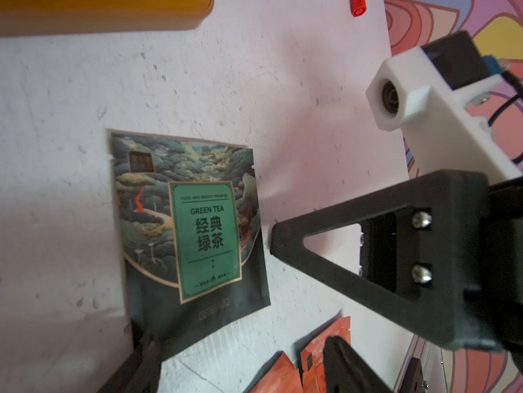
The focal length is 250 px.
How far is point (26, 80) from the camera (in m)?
0.079
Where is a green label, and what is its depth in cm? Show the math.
Location: (202, 204)
Opposite edges: (200, 183), (212, 289)
Span in the image = √((212 − 200)² + (289 − 183)²) = 107 px
Physical span ≈ 5.1 cm
Distance from the camera = focal length × physical span / span in the image = 250 × 5.1 / 107 = 11.9 cm
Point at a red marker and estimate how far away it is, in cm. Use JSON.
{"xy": [362, 9], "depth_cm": 30.4}
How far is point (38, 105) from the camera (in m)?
0.081
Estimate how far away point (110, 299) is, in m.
0.093
